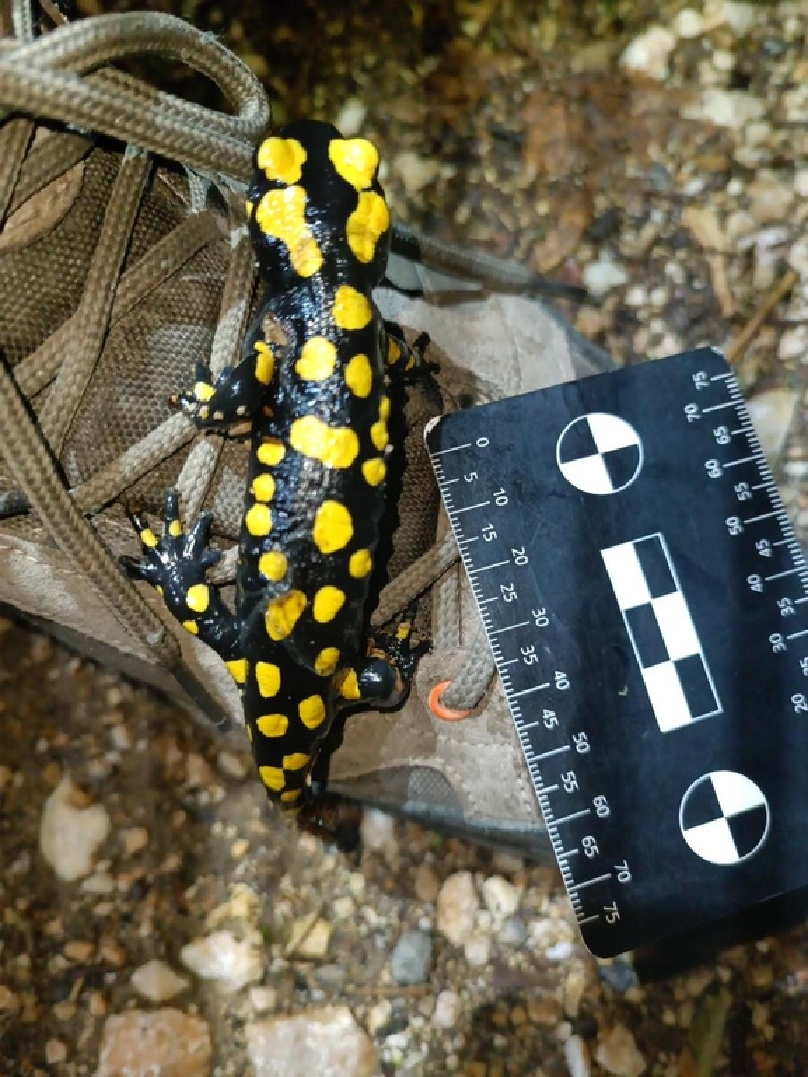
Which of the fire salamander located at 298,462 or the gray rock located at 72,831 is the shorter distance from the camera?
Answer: fire salamander
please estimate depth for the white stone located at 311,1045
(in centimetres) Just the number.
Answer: 25.9
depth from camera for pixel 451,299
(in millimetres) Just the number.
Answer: 264
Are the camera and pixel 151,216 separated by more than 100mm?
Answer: yes
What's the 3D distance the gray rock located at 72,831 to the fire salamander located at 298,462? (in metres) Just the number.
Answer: 0.090
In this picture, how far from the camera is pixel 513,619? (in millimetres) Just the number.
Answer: 237
